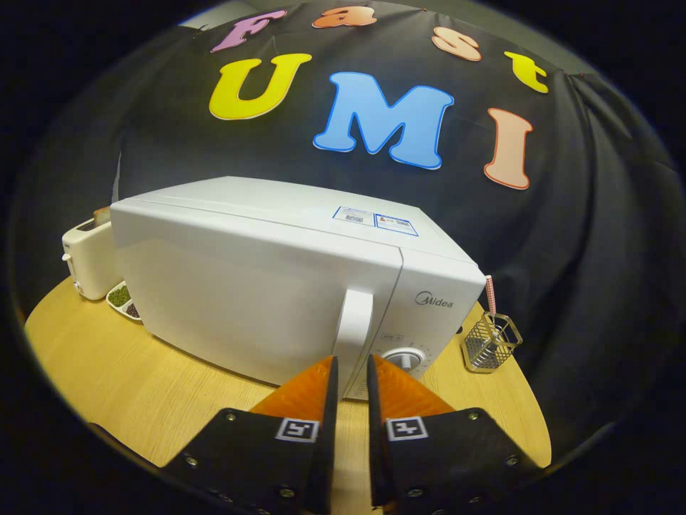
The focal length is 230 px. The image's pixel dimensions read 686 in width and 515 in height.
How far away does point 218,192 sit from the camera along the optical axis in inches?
9.75

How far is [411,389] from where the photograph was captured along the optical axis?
0.308 feet

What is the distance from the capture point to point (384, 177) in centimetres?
57.4

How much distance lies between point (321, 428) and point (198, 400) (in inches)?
10.35

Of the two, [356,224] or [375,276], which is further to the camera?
[356,224]

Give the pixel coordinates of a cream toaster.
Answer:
[86,261]

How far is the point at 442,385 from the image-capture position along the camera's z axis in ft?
1.002

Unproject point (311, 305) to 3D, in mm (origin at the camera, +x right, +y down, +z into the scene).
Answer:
(-23, 40, 166)

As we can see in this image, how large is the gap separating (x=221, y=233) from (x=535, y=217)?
0.766 meters

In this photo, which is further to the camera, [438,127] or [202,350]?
[438,127]

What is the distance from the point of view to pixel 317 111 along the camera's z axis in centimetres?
52.1

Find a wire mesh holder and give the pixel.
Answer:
(491, 342)

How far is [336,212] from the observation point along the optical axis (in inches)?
9.16

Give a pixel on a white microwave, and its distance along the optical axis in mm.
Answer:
[261, 286], 163 mm

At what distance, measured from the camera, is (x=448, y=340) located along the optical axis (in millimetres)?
179

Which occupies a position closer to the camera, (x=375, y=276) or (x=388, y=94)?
(x=375, y=276)

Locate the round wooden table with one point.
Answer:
[176,400]

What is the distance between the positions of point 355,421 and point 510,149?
80.8 centimetres

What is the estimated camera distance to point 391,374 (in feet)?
0.376

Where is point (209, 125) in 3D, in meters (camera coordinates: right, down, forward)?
(-0.434, -0.488, 0.540)

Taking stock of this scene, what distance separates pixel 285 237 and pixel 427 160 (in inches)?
21.50

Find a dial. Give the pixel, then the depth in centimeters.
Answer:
(406, 358), 18.4 centimeters
